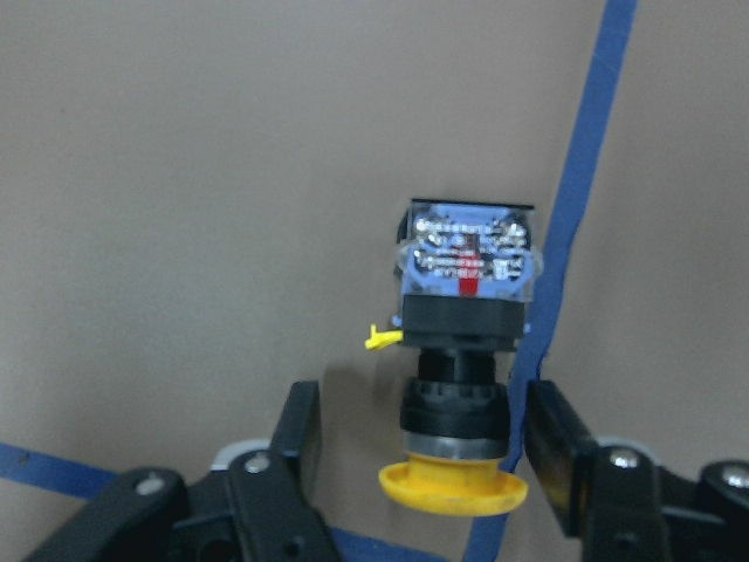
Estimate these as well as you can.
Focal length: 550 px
button position in the image ... column 466, row 293
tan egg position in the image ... Not in the image
